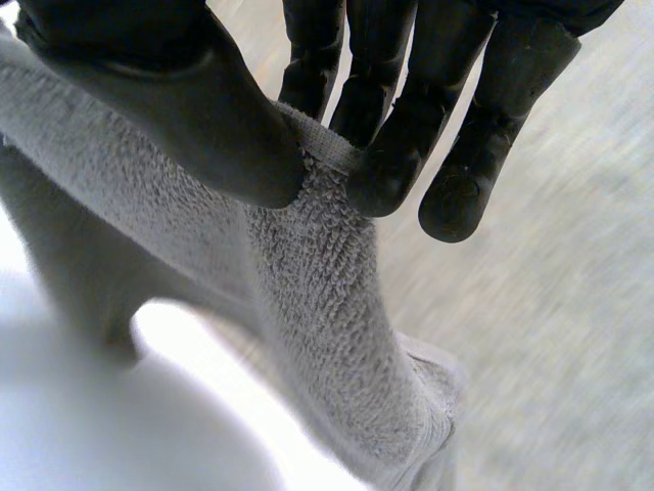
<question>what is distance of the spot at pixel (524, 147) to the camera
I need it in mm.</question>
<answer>595 mm.</answer>
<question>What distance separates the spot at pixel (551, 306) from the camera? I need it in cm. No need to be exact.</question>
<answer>55 cm.</answer>
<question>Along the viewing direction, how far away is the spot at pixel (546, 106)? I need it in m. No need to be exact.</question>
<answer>0.59 m.</answer>
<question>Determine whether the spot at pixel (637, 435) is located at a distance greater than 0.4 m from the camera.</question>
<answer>Yep.</answer>
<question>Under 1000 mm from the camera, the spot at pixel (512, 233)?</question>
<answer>Yep.</answer>
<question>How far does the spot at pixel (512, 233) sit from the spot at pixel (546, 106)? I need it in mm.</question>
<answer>197 mm.</answer>
